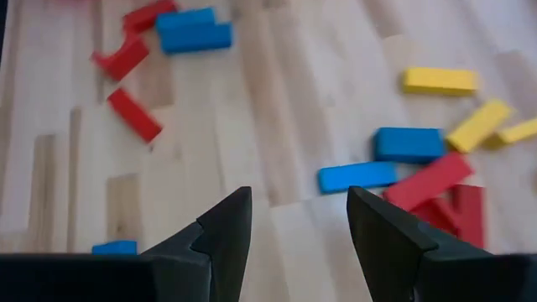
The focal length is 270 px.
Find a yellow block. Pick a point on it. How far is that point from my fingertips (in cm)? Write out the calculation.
Where the fingertips would meet: pixel (299, 199), depth: about 10.9 cm
Yellow block: pixel (450, 82), depth: about 30.1 cm
Ahead = object depth - fingertip depth = 30.1 - 10.9 = 19.2 cm
Right of the fingertips: about 18.7 cm
Down from the fingertips: about -9.7 cm
Straight-line distance = sqrt(ahead^2 + right^2 + down^2) = sqrt(19.2^2 + 18.7^2 + (-9.7)^2) = 28.5 cm
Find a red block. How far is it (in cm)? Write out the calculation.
Position in the image: (140, 121)
Edges: (126, 122), (141, 107)
Size in pixels = sqrt((141 - 126)^2 + (122 - 107)^2) = 21 px
Physical size: about 2.4 cm
Distance from the camera = focal length * physical size / size in pixels = 270 * 2.4 / 21 = 30.9 cm
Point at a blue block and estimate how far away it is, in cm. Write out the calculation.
Position in the image: (372, 174)
Edges: (319, 181), (395, 171)
Size in pixels = sqrt((395 - 319)^2 + (181 - 171)^2) = 77 px
Physical size: about 7.7 cm
Distance from the camera = focal length * physical size / size in pixels = 270 * 7.7 / 77 = 27.0 cm
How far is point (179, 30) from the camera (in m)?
0.347
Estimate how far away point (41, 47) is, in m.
0.369
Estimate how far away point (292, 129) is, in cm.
31.1
